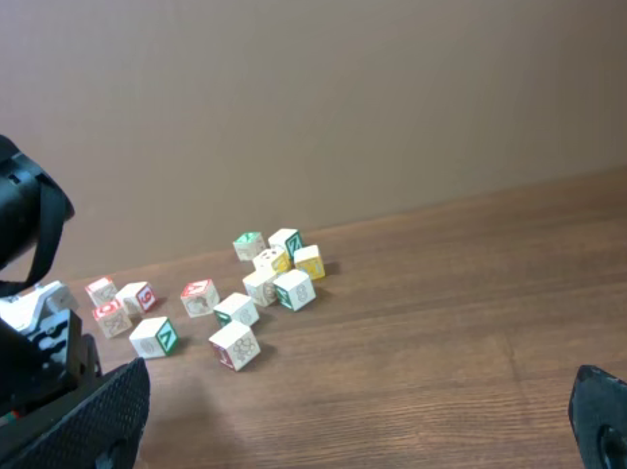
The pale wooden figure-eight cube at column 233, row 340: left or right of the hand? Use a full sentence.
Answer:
To grasp the pale wooden figure-eight cube at column 233, row 340, the jaws have to slide left.
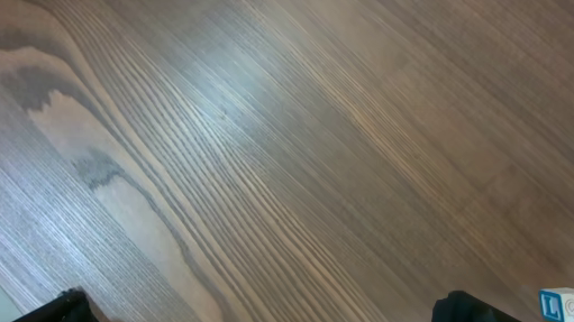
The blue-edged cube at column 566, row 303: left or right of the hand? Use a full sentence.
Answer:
To grasp the blue-edged cube at column 566, row 303, the jaws have to slide right.
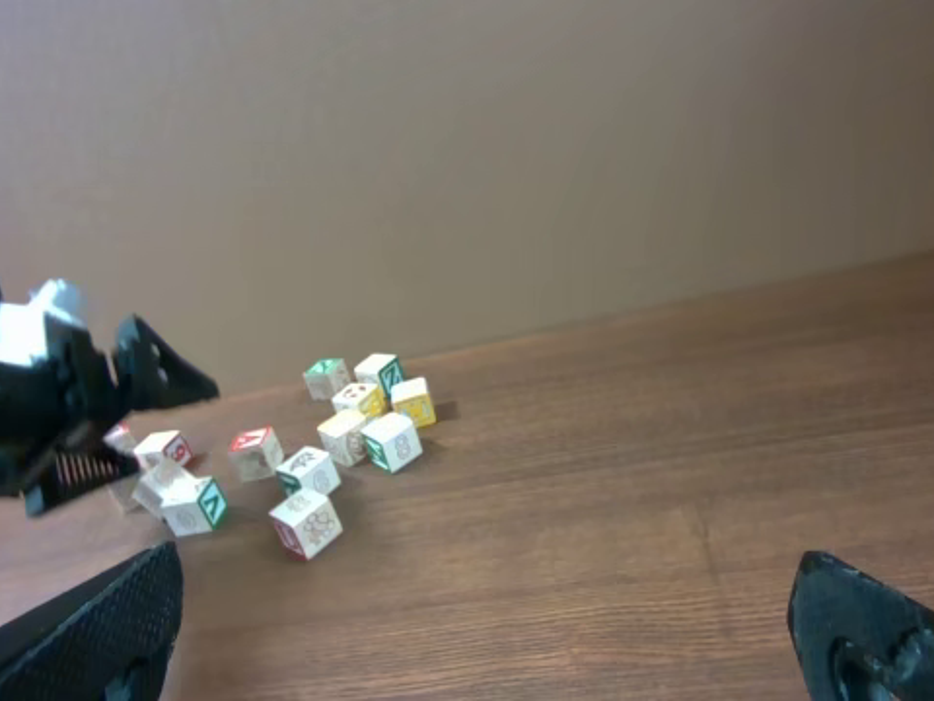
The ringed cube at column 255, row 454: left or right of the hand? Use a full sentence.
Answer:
To grasp the ringed cube at column 255, row 454, the jaws have to slide left.
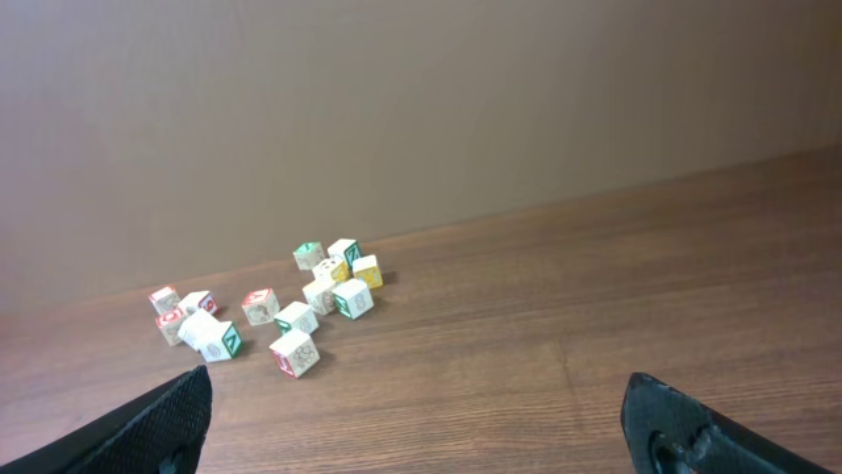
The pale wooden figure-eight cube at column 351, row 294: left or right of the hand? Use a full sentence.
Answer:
To grasp the pale wooden figure-eight cube at column 351, row 294, the jaws have to slide left.
